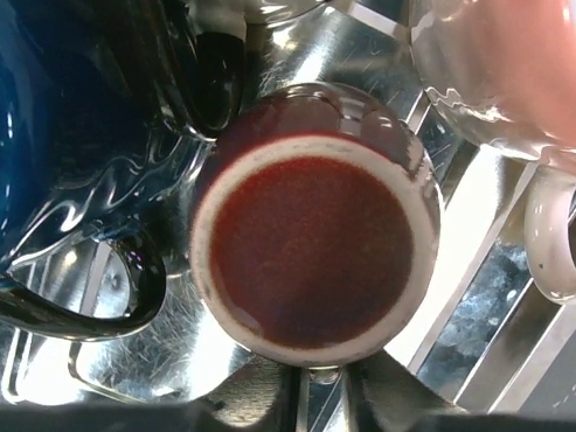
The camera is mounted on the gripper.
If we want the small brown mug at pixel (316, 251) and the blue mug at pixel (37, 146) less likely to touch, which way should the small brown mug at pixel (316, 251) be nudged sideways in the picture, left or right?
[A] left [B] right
B
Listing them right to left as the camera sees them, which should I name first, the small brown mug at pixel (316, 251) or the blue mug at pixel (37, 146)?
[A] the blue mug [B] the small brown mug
B
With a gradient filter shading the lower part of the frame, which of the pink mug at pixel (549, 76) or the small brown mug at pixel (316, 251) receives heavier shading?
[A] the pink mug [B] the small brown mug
B
